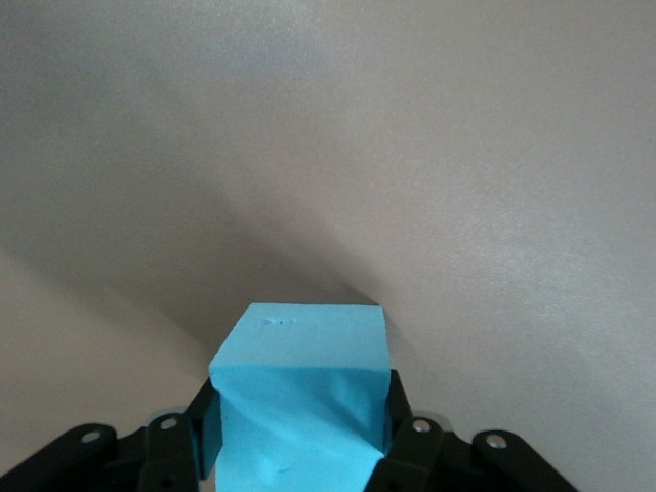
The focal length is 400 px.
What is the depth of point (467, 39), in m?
0.155
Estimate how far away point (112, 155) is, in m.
0.174
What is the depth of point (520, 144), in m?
0.162
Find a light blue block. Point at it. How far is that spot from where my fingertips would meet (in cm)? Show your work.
Where the fingertips would meet: at (306, 400), depth ≈ 16.4 cm
Light blue block: at (299, 373), depth ≈ 13.4 cm
Ahead = object depth − fingertip depth = 13.4 − 16.4 = -3.0 cm
Right of the fingertips ≈ 0.0 cm
Down from the fingertips ≈ -2.1 cm
Distance = √(ahead² + right² + down²) = √((-3.0)² + 0.0² + (-2.1)²) = 3.7 cm
